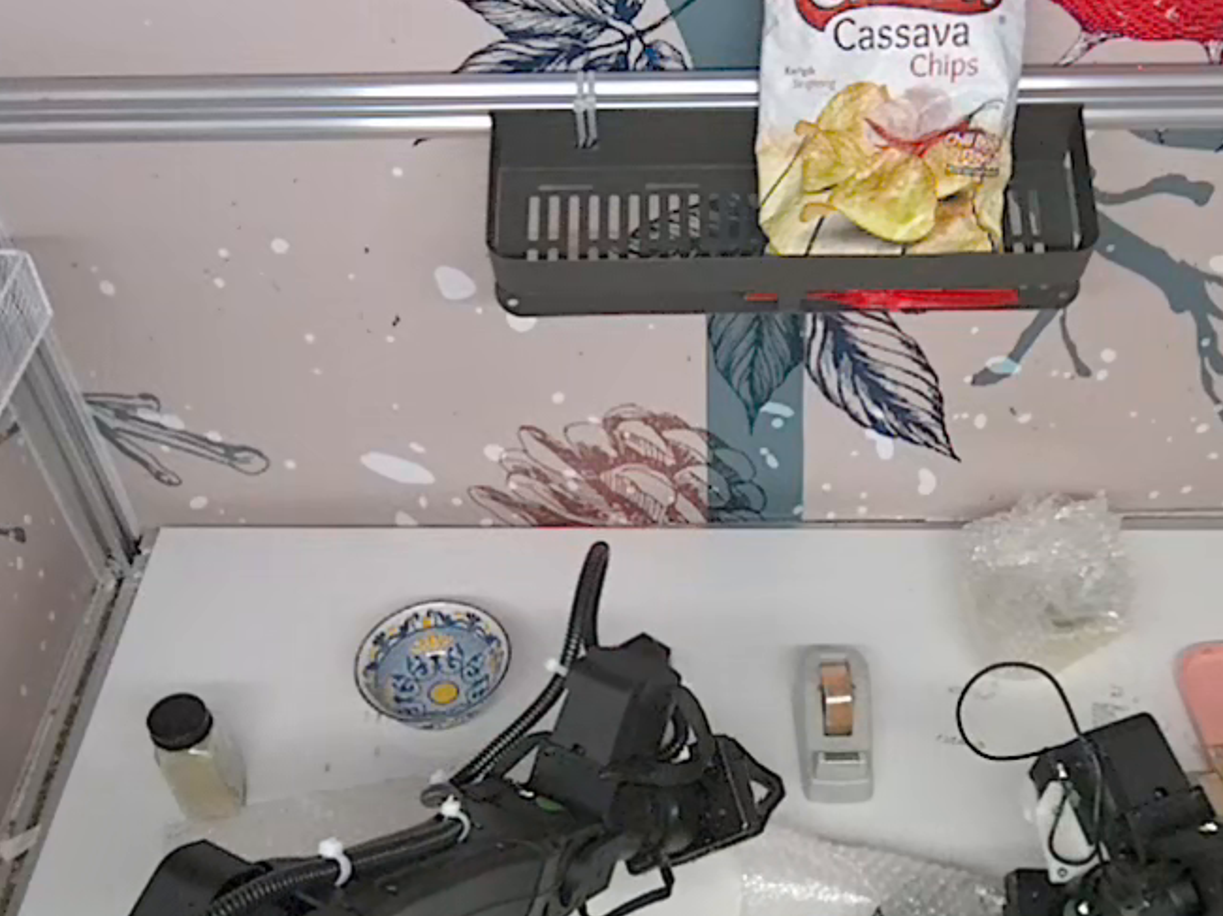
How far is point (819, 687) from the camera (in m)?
1.050
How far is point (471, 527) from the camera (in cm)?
126.6
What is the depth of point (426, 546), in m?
1.264
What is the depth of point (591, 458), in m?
1.224
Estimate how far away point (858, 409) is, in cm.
119.4
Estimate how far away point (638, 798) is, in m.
0.804
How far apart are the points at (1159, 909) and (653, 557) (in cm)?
66.8
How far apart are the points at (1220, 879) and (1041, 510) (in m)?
0.499
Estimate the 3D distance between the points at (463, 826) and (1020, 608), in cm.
56.7
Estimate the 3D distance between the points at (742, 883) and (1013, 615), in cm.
29.6
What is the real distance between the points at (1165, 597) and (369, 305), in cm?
72.2
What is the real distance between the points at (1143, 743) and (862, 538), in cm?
53.4
